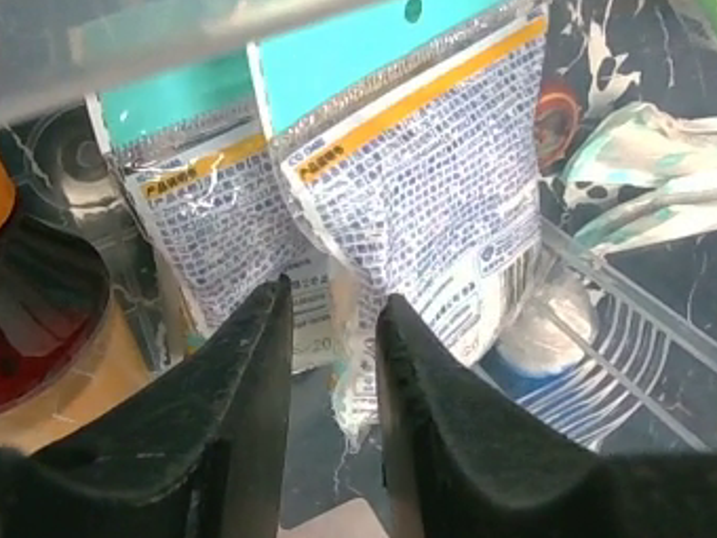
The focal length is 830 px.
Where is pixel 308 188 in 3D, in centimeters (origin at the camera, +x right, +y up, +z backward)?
(-0.8, 1.4, -14.1)

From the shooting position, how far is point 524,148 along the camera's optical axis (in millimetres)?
174

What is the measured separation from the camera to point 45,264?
5.43 inches

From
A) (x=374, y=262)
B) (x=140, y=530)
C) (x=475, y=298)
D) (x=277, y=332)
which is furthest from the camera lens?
(x=475, y=298)

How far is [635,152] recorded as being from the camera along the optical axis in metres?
0.25

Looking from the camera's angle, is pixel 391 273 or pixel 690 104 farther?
pixel 690 104

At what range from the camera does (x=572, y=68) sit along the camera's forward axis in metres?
0.22

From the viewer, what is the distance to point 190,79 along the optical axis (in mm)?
130

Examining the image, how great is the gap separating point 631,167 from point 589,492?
23.9 centimetres

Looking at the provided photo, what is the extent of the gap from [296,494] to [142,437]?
0.20 m

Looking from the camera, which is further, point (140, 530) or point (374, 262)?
point (374, 262)

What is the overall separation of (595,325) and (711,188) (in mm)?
100

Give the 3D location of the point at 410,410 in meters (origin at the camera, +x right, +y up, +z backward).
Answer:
(0.006, -0.015, -0.092)

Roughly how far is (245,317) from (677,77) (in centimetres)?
18.0

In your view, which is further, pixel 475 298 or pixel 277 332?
pixel 475 298

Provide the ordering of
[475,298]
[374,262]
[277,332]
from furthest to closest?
[475,298] > [374,262] > [277,332]

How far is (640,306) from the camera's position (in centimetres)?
19.6

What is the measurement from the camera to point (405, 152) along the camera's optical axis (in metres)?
0.15

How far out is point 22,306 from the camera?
0.436ft

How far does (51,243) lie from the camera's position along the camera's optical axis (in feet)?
0.46

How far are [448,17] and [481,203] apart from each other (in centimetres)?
4.0

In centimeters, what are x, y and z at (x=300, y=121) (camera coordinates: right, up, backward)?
(-1.0, 2.4, -13.5)

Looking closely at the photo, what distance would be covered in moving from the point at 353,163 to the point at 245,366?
0.174ft
